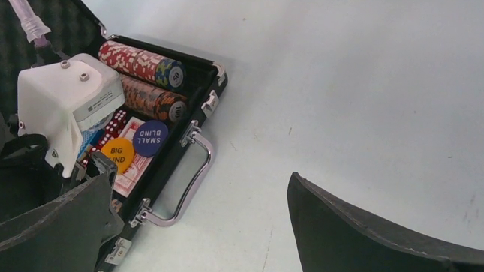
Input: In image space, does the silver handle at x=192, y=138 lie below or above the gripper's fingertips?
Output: above
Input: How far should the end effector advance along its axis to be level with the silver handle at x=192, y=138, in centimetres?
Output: around 16.1 centimetres
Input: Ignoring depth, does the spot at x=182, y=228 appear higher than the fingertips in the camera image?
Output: no
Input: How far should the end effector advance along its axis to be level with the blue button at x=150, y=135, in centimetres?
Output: around 17.4 centimetres
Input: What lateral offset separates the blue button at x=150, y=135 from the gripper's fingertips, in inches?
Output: 2.3 inches left
